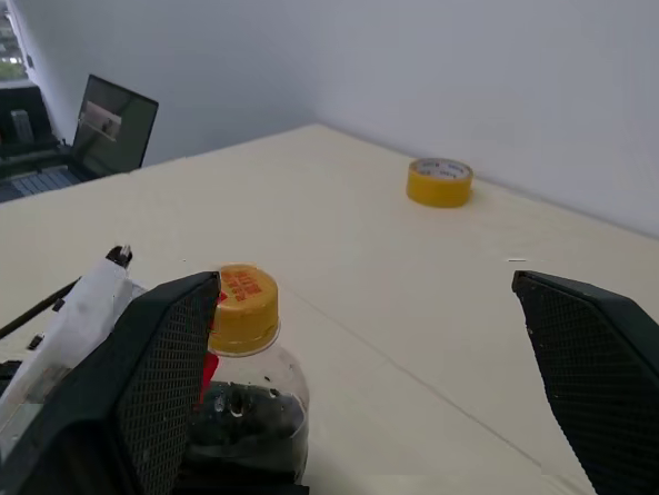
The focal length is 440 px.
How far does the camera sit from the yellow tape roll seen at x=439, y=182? about 578 mm
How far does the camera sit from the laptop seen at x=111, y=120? about 937 mm
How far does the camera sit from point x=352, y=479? about 252 mm
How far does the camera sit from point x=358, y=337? about 359 mm
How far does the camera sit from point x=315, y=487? about 247 mm
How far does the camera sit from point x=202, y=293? about 91 mm
